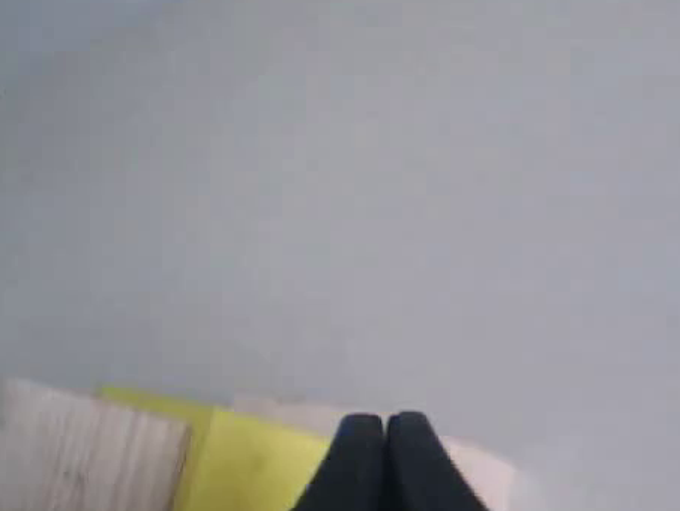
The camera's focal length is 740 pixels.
[request] Distance to the point at [99, 262] exceeds distance to the point at [260, 347] by how much, in cm? Roughly is fine. Return JSON.
[reply] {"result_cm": 16}
[request] What is the depth separation between the point at [520, 193] and the point at [83, 27], the farther of the two, in cm? Roughly is fine. Return JSON.
[reply] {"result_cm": 38}
[request] Estimate the camera's range to the point at [155, 139]. (in cm) Roughly is fine. Return JSON.
[reply] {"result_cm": 58}
[request] Tell me the distance from the camera to the point at [664, 60]. (in cm) Roughly is fine. Return JSON.
[reply] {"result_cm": 30}
[request] Tell me how far into the scene the point at [668, 193] sits, measured from the camera. (in cm) Roughly is fine. Return JSON.
[reply] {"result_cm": 28}
